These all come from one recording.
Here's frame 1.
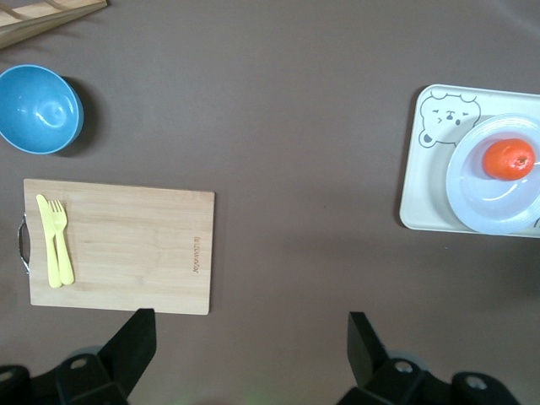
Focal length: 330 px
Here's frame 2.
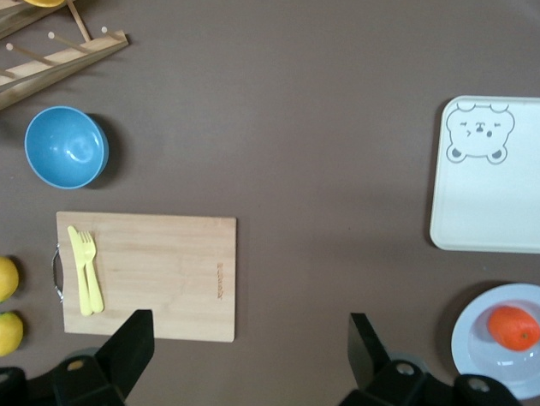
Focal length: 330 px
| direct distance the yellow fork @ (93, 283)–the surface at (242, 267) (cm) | 27.9 |
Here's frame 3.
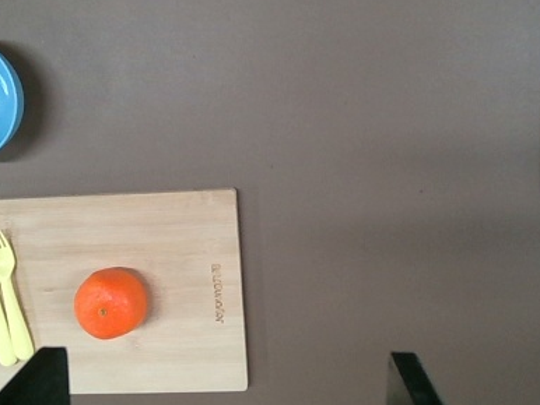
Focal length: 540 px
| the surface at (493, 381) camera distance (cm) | 63.9 |
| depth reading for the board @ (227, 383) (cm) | 63.7 |
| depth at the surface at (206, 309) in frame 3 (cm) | 62.1 |
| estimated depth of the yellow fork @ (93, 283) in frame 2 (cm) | 61.2 |
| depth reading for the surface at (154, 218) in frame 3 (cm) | 60.3 |
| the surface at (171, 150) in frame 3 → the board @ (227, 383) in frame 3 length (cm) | 27.7 |
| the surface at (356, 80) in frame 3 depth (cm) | 58.0 |
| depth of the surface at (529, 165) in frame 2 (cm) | 56.9 |
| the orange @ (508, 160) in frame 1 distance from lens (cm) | 55.7 |
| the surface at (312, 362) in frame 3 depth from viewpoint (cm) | 64.2 |
